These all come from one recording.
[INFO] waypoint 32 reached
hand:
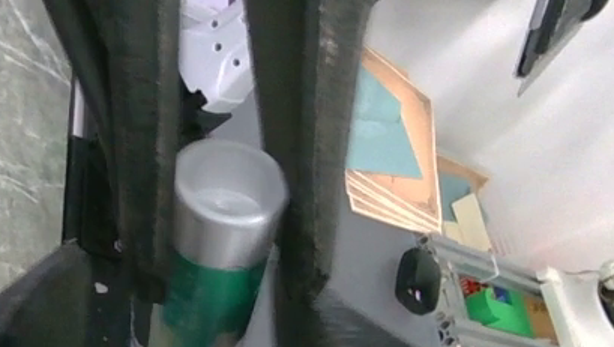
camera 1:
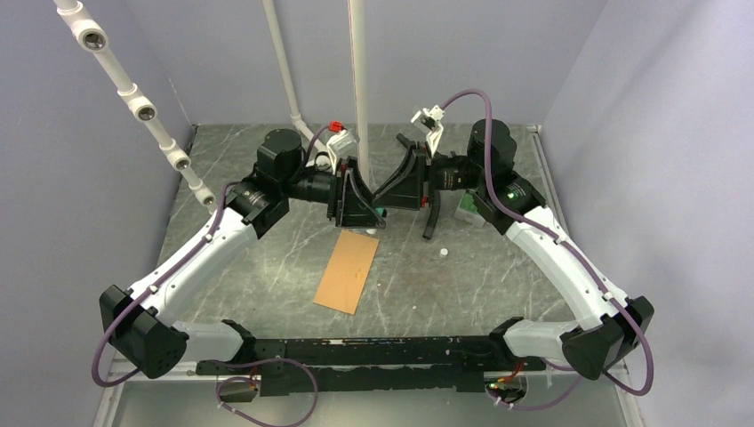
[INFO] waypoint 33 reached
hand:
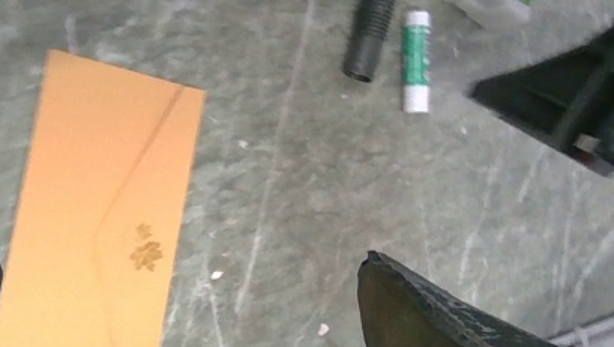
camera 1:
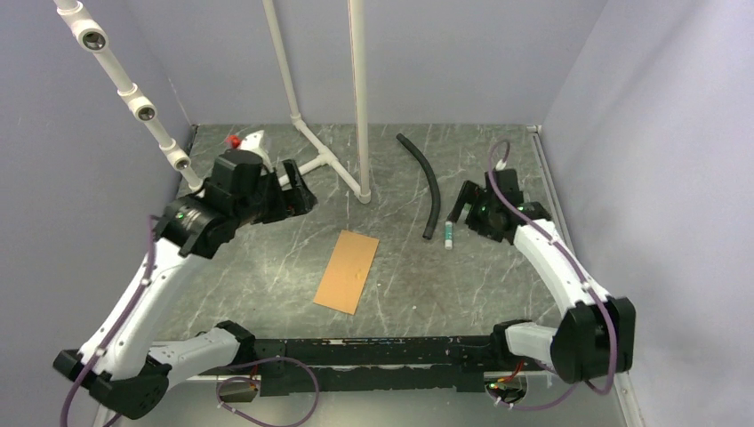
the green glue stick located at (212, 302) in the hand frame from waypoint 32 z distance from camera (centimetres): 10.9
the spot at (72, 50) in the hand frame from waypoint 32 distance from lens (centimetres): 12.0
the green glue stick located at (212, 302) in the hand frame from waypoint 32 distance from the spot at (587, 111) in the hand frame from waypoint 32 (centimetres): 167.7
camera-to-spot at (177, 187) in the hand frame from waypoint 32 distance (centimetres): 9.8
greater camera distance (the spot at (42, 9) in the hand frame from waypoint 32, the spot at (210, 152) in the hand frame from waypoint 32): spot at (42, 9) in the hand frame from waypoint 32
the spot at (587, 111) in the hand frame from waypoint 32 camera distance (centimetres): 163.9
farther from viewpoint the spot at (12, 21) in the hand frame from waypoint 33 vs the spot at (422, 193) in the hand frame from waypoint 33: spot at (422, 193) in the hand frame from waypoint 33
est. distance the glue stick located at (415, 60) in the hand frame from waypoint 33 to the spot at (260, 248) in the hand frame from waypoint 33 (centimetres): 20.0
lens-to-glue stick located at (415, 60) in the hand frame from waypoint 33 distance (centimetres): 54.5
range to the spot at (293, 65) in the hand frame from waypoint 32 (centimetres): 10.3
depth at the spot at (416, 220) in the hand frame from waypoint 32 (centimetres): 93.2
